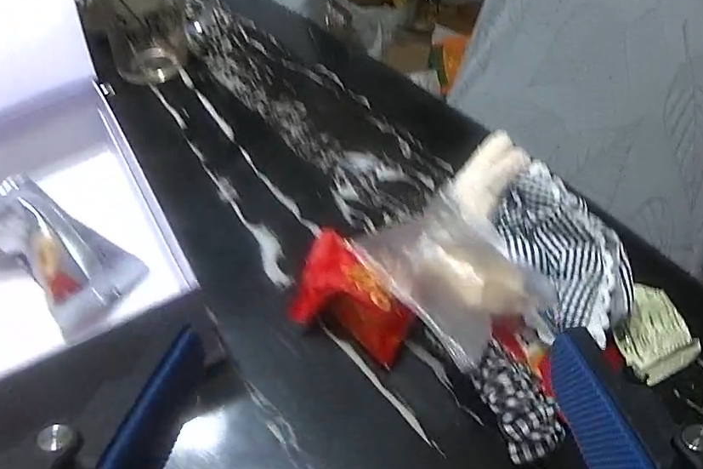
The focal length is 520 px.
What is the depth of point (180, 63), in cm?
46.5
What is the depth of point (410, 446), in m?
0.220
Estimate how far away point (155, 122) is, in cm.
40.3
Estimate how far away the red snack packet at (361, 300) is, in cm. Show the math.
Actual span ~ 6.2 cm
Edge pixels: (303, 270), (410, 325)
Apparent span = sqrt((410 - 303)**2 + (325 - 270)**2) = 120 px
Distance = focal length * actual span / apparent span = 520 * 6.2 / 120 = 26.9 cm
